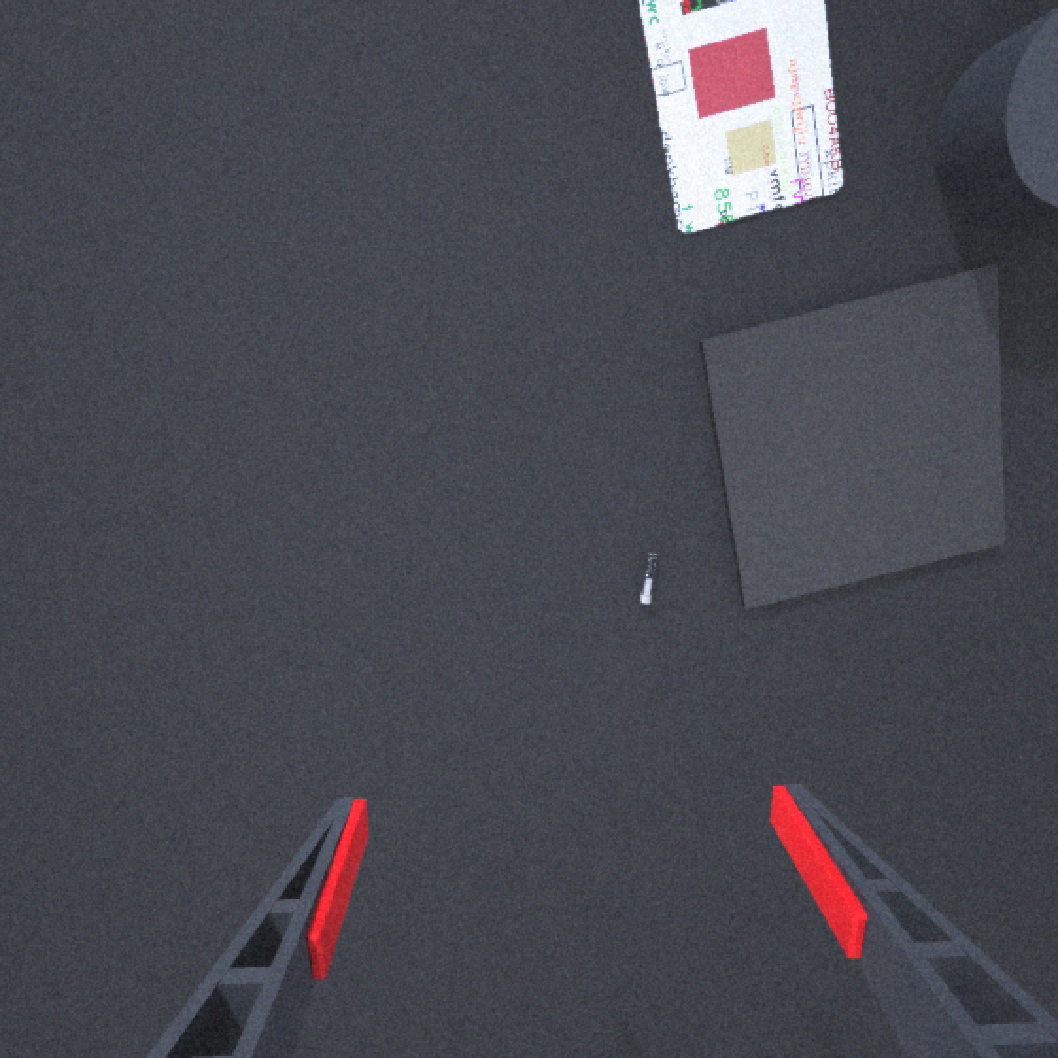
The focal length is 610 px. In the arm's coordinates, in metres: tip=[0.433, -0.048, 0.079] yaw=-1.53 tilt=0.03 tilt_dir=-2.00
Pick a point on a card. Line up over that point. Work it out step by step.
Card: at (743, 104)
Where the gripper would land: (532, 589)
Gap right in the picture ≈ 0.066 m
Gap up in the picture ≈ 0.157 m
Picture right, in the arm's axes = (cos(yaw), sin(yaw)) = (cos(-1.53), sin(-1.53)) = (0.041, -0.999)
Picture up, in the arm's axes = (-sin(yaw), cos(yaw)) = (0.999, 0.041)
Move = gap right * picture right + gap up * picture up = 0.066 * (0.041, -0.999) + 0.157 * (0.999, 0.041) = (0.160, -0.059) m
Goal = tip + move = (0.433, -0.048) + (0.160, -0.059) = (0.593, -0.107) m
Distance to move = sqrt(0.160^2 + (-0.059)^2) = 0.171 m
Lined up already (within 0.02 m)? 0.171 >= 0.02, so no
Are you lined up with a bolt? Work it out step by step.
Bolt: at (648, 579)
Where the gripper would land: (532, 589)
Gap right in the picture ≈ 0.043 m
Gap up in the picture ≈ 0.004 m
Picture right, in the arm's axes = (cos(yaw), sin(yaw)) = (cos(-1.53), sin(-1.53)) = (0.041, -0.999)
Picture up, in the arm's axes = (-sin(yaw), cos(yaw)) = (0.999, 0.041)
Move = gap right * picture right + gap up * picture up = 0.043 * (0.041, -0.999) + 0.004 * (0.999, 0.041) = (0.006, -0.043) m
Goal = tip + move = (0.433, -0.048) + (0.006, -0.043) = (0.439, -0.091) m
Distance to move = sqrt(0.006^2 + (-0.043)^2) = 0.043 m
Lined up (within 0.02 m)? 0.043 >= 0.02, so no
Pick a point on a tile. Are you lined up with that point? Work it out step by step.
Tile: at (860, 435)
Where the gripper would land: (532, 589)
Gap right in the picture ≈ 0.116 m
Gap up in the picture ≈ 0.055 m
Picture right, in the arm's axes = (cos(yaw), sin(yaw)) = (cos(-1.53), sin(-1.53)) = (0.041, -0.999)
Picture up, in the arm's axes = (-sin(yaw), cos(yaw)) = (0.999, 0.041)
Move = gap right * picture right + gap up * picture up = 0.116 * (0.041, -0.999) + 0.055 * (0.999, 0.041) = (0.060, -0.114) m
Goal = tip + move = (0.433, -0.048) + (0.060, -0.114) = (0.493, -0.162) m
Distance to move = sqrt(0.060^2 + (-0.114)^2) = 0.129 m
Lined up (within 0.02 m)? 0.129 >= 0.02, so no
